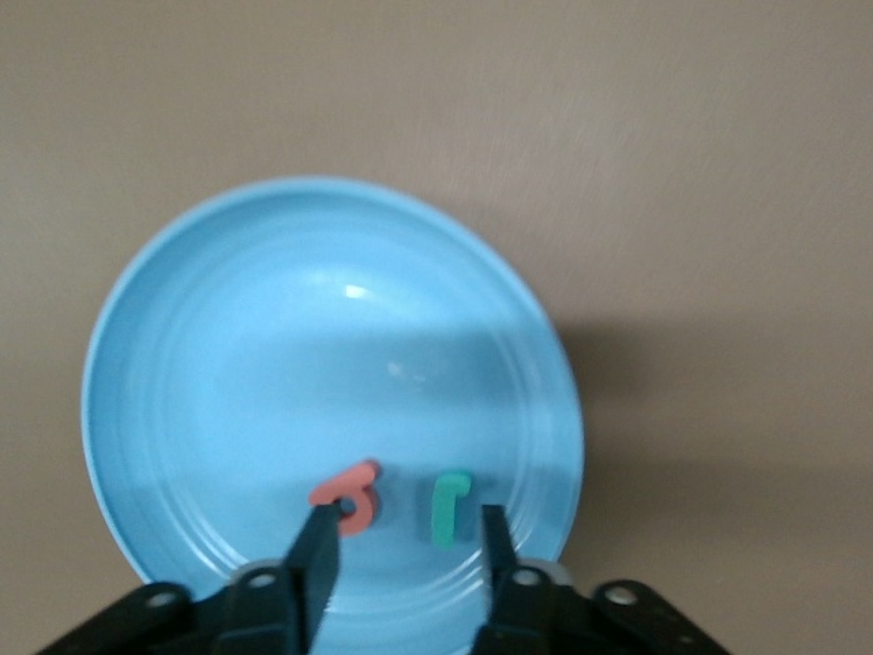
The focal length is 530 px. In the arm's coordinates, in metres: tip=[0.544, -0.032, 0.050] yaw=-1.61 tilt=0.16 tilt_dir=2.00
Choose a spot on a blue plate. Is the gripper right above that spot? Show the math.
Blue plate: at (314, 326)
Where the gripper would land: (431, 471)
Offset right in the image ≈ -0.046 m
Offset up in the image ≈ 0.057 m
Image right, in the arm's axes = (cos(yaw), sin(yaw)) = (cos(-1.61), sin(-1.61)) = (-0.039, -0.999)
Image up, in the arm's axes = (-sin(yaw), cos(yaw)) = (0.999, -0.039)
Move = offset right × image right + offset up × image up = -0.046 × (-0.039, -0.999) + 0.057 × (0.999, -0.039) = (0.059, 0.044) m
Target = tip + move = (0.544, -0.032) + (0.059, 0.044) = (0.603, 0.012) m
Length of the move = √(0.059² + 0.044²) = 0.074 m
Lined up (within 0.02 m)? 0.074 ≥ 0.02, so no
